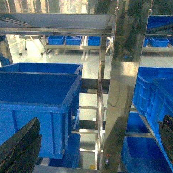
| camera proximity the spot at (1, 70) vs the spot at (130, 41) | the spot at (130, 41) |
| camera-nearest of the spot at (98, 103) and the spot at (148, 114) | the spot at (148, 114) |
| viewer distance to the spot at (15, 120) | 0.369 metres |
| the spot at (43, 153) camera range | 0.404 metres |
